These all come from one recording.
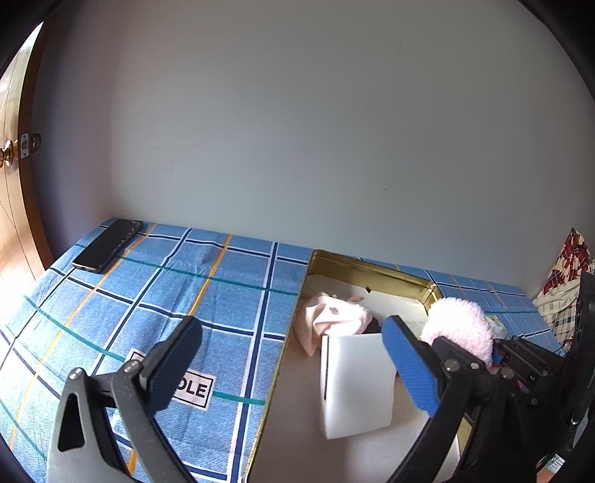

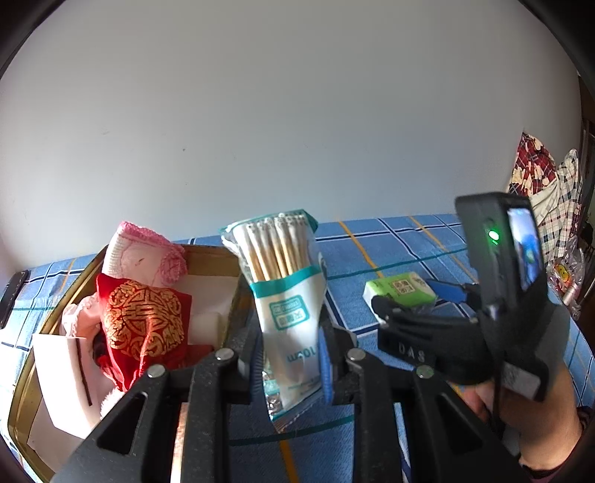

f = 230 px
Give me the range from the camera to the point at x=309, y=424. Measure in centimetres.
13.1

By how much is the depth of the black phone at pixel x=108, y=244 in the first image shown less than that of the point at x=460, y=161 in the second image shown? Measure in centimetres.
6.0

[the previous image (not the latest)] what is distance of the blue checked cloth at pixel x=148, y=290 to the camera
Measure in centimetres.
24.1

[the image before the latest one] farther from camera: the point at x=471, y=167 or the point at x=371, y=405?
point at x=471, y=167

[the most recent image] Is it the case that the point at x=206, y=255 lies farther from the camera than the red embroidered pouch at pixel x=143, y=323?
yes

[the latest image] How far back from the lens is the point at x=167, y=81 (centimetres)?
18.4

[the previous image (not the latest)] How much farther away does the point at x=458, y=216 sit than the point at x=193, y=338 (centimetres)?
25.3

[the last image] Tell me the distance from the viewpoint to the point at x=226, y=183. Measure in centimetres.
28.8

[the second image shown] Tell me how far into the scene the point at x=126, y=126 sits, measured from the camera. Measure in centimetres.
19.9

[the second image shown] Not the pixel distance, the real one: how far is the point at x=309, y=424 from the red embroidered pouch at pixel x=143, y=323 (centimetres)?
13.4

